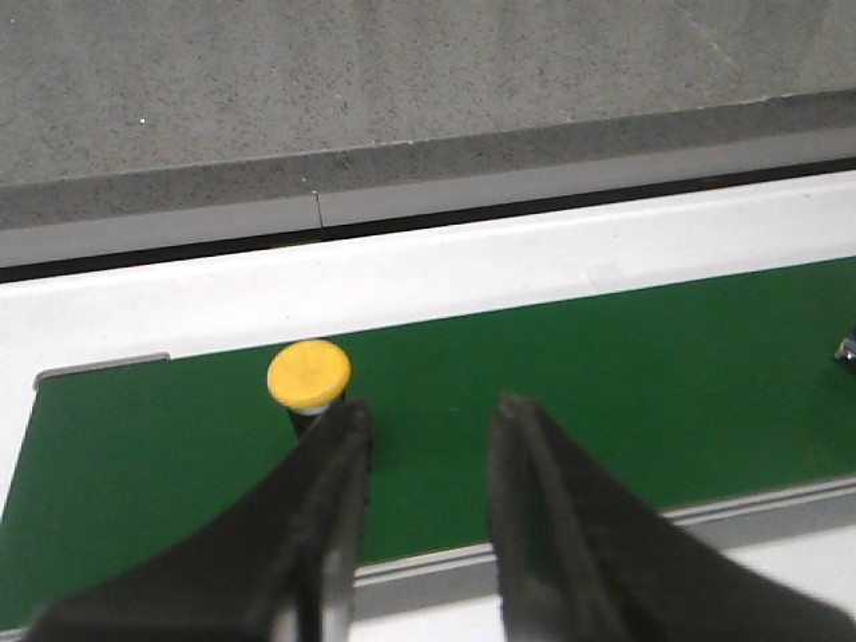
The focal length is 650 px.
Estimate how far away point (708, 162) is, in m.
0.580
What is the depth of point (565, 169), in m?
0.569
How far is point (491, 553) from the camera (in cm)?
32.4
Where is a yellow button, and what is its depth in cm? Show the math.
Pixel: (310, 373)
Endpoints: (268, 374), (349, 374)
Size in the image = 349 - 268 = 81 px
True size ≈ 3.8 cm
Depth = focal length · true size / size in the image = 650 · 3.8 / 81 = 30.5 cm
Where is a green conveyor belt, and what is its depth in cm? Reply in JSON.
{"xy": [702, 388], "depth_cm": 37.8}
